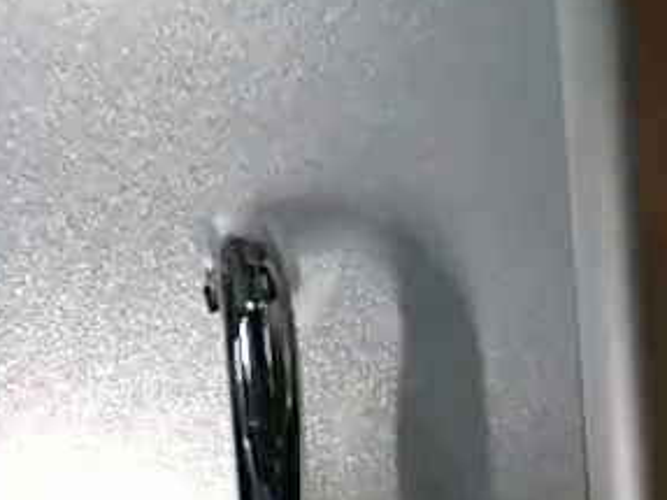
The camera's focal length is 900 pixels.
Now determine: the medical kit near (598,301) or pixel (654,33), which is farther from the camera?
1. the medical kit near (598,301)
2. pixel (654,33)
2
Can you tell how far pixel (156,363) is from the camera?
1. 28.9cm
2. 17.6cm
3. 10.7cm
2
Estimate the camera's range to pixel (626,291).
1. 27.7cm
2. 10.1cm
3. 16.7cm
3
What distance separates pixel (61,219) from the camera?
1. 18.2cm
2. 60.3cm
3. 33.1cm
1
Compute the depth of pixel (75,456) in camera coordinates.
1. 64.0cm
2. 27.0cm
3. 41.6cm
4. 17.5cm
4
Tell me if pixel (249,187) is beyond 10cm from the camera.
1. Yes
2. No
1
